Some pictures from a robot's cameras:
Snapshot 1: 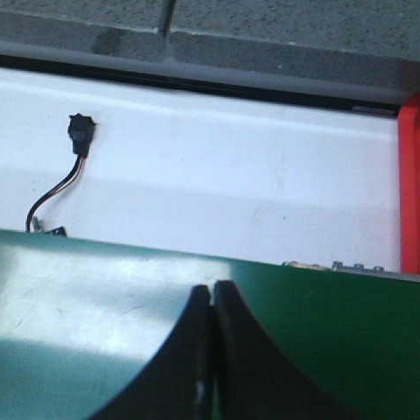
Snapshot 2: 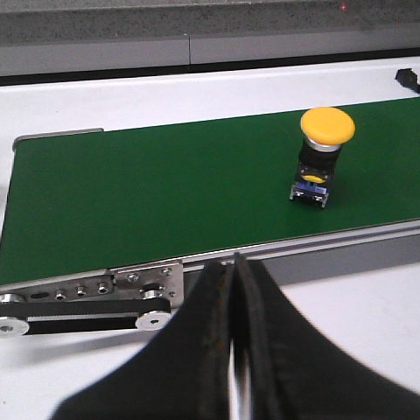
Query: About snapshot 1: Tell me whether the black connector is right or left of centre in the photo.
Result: Left.
